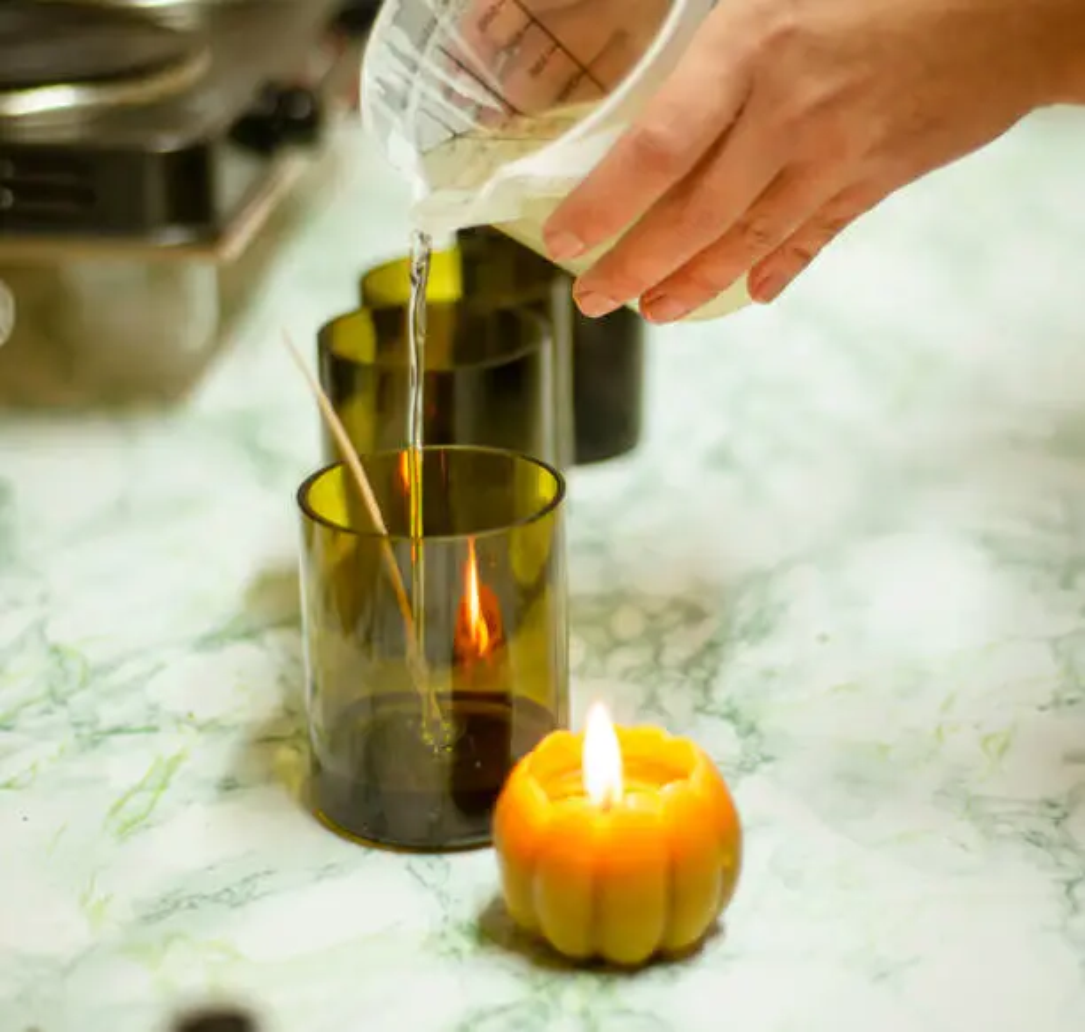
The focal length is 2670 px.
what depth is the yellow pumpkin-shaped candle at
Approximately 681 millimetres
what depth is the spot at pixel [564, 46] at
Approximately 826 millimetres
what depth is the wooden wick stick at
Approximately 775 millimetres
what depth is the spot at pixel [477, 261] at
Approximately 956 millimetres
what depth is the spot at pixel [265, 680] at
Approximately 853 millimetres
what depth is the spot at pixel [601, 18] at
Approximately 824 millimetres
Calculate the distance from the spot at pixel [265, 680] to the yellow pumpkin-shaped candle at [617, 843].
Approximately 205 millimetres
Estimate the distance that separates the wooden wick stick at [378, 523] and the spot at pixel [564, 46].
Approximately 165 millimetres
